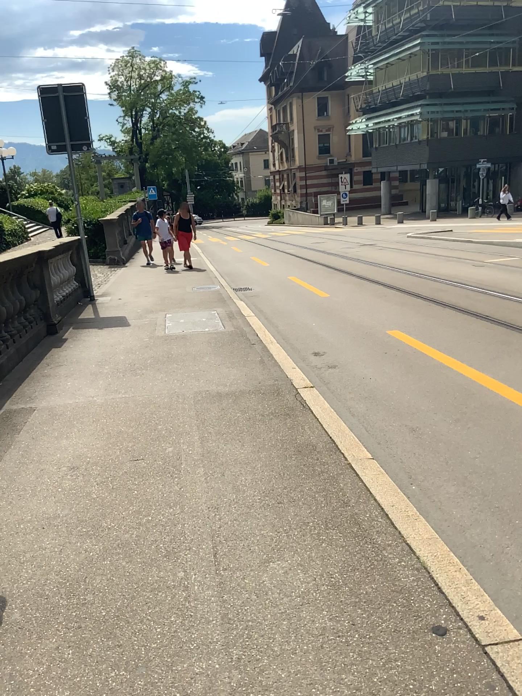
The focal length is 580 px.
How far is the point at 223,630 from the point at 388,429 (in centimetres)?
213

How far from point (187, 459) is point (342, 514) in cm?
108

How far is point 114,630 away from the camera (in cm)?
206

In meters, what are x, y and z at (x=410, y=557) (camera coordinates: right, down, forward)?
(0.63, 0.90, 2.41)

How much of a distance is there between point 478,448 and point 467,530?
3.25 feet

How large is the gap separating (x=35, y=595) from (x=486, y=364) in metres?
3.90

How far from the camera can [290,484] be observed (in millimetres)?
3082

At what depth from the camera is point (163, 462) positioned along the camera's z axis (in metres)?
3.42

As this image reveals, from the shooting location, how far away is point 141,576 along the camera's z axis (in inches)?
92.8

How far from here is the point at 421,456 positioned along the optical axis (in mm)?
3486

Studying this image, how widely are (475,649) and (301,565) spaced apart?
2.40 feet

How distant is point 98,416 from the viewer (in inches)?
167

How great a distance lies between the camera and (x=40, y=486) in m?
3.17

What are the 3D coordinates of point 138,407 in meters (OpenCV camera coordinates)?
(-0.92, 0.51, 4.38)

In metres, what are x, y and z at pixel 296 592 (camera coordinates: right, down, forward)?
(0.14, 0.97, 2.22)

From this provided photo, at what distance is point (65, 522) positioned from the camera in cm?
279

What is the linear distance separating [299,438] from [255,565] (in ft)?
4.48

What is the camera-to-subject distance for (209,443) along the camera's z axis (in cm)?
367
